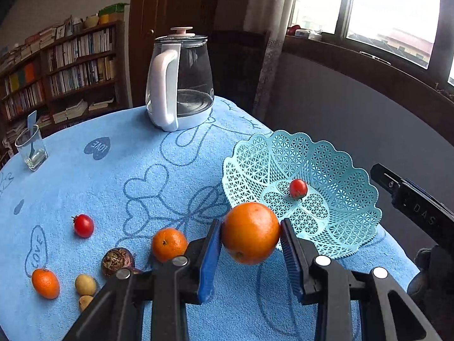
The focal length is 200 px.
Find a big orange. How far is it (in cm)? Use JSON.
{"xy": [251, 233], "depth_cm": 10.4}
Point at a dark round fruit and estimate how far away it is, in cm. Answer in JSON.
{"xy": [117, 261], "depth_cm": 14.9}
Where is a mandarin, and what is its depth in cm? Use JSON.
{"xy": [169, 244], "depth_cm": 17.0}
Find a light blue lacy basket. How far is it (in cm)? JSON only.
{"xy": [345, 187], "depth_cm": 27.8}
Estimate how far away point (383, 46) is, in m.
0.582
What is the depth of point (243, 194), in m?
0.251
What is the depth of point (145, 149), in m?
0.307
